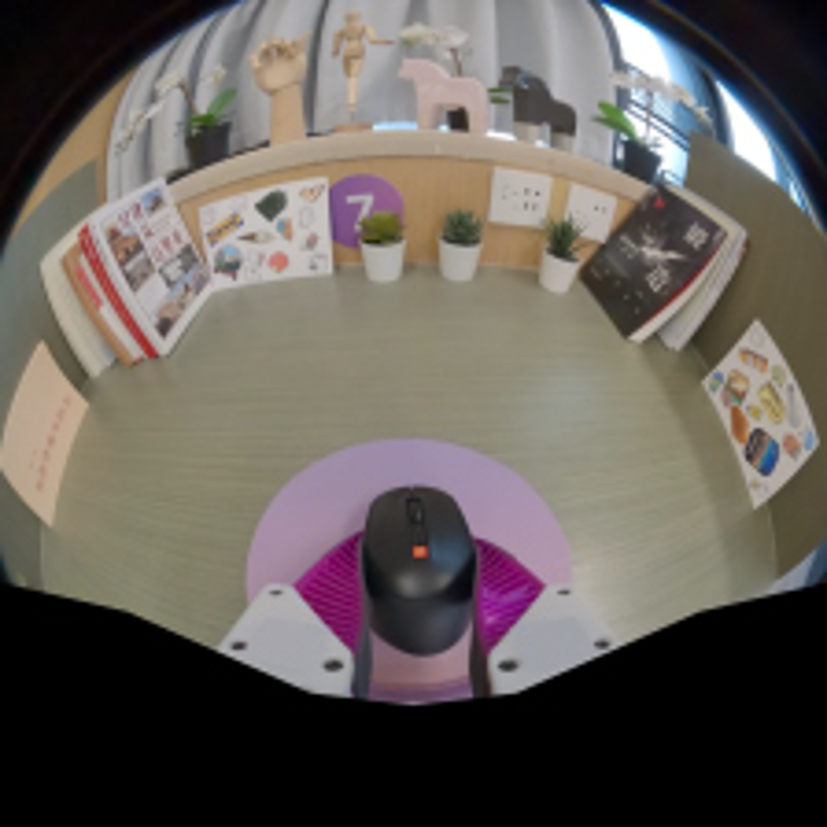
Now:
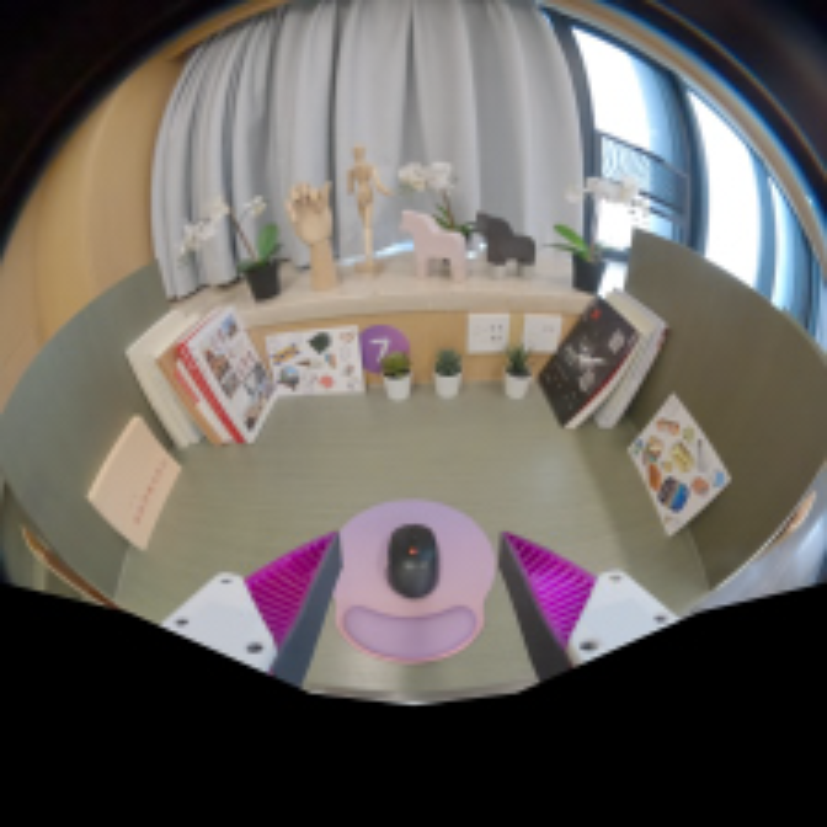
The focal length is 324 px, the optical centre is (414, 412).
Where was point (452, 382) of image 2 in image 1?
[467, 255]
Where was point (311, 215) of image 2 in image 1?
[281, 64]
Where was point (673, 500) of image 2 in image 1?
[762, 459]
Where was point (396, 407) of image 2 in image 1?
[381, 292]
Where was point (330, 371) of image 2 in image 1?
[284, 245]
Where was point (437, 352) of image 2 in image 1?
[445, 216]
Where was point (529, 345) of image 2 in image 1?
[576, 223]
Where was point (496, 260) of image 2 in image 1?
[528, 120]
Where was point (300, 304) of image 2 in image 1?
[249, 158]
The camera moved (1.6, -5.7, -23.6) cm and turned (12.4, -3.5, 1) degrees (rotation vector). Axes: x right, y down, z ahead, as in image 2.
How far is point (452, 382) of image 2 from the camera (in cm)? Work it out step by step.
Match in image 1: (467, 255)
Lens distortion: too large to triangulate
Depth ≈ 65.8 cm
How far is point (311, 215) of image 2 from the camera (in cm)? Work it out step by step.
Match in image 1: (281, 64)
Lens distortion: too large to triangulate
Depth ≈ 54.1 cm
